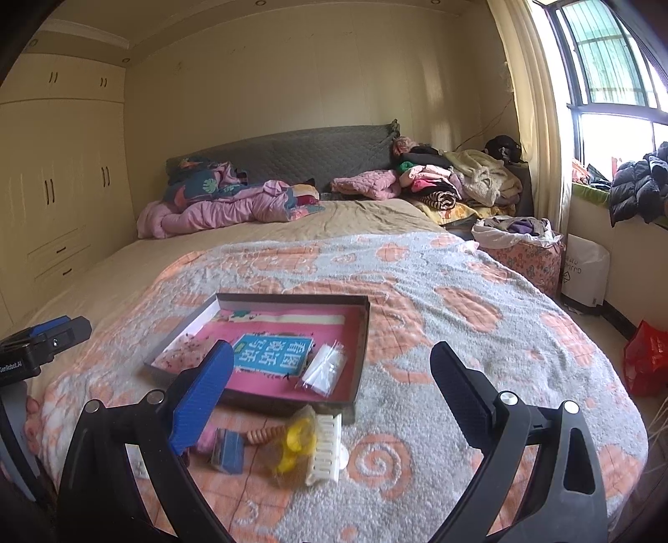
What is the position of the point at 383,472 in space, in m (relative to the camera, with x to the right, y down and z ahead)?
(0.047, 0.183, 0.181)

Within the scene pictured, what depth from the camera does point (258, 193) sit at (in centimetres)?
132.7

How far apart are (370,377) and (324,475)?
6.00 inches

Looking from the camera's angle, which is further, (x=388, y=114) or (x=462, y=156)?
(x=388, y=114)

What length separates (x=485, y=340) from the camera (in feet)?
1.06

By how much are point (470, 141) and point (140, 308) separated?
8.598 ft

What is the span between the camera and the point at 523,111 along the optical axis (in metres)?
1.13

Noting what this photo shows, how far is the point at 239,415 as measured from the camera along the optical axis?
250 millimetres

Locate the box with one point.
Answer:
(362, 334)

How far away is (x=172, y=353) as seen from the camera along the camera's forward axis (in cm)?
30.8

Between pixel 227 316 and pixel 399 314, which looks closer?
pixel 399 314

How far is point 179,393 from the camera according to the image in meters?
0.07

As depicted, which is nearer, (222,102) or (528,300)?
(528,300)

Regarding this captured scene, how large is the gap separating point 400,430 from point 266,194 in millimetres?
1313

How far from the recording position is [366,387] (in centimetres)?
28.6

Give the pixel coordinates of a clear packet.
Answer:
(325,369)

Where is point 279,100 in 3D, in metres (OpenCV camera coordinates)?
(-0.476, -1.579, 1.918)

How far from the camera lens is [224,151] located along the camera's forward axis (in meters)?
1.96

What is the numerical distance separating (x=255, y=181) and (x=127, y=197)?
5.558 ft
